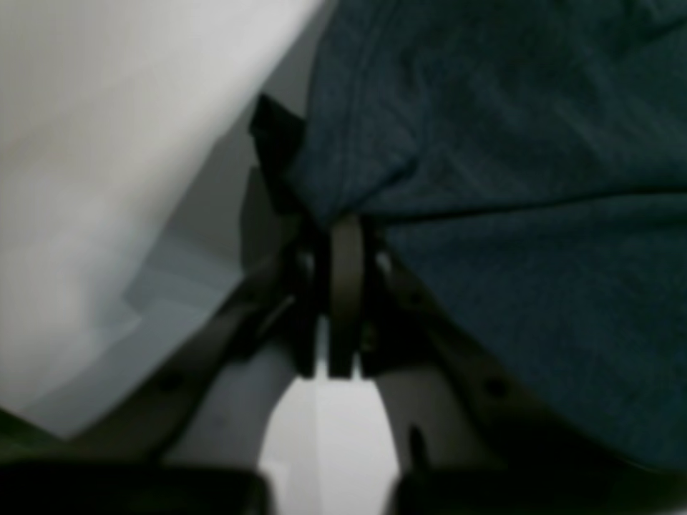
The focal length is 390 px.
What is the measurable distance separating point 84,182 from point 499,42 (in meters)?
0.173

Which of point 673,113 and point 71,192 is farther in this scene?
point 673,113

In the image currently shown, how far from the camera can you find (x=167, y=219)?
14.8 cm

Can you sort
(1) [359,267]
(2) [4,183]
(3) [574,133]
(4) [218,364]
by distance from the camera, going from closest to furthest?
(4) [218,364]
(1) [359,267]
(2) [4,183]
(3) [574,133]

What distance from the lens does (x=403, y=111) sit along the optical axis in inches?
6.01

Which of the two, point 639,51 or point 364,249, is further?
point 639,51

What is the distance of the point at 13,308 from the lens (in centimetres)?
13.5

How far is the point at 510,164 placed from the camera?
0.551 ft

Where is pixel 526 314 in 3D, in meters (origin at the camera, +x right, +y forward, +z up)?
(0.084, 0.182, -0.026)

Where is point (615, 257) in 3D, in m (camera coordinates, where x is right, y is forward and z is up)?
(0.131, 0.190, 0.000)

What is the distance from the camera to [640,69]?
0.184 meters

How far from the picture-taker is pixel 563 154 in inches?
6.82

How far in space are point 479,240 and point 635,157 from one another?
8.7 cm

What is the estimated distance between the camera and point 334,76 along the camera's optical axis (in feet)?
0.463

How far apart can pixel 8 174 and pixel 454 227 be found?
0.544 ft

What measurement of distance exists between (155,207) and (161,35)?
0.210 feet

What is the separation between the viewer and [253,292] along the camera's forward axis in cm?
8.6

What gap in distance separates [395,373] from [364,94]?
0.103 meters

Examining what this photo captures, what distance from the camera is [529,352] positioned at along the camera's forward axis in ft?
0.606

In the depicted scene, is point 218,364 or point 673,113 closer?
point 218,364

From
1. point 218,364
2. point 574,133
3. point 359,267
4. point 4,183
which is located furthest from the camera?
point 574,133

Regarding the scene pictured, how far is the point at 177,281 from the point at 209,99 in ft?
0.236

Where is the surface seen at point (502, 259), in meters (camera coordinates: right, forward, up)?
(0.070, 0.174, -0.001)
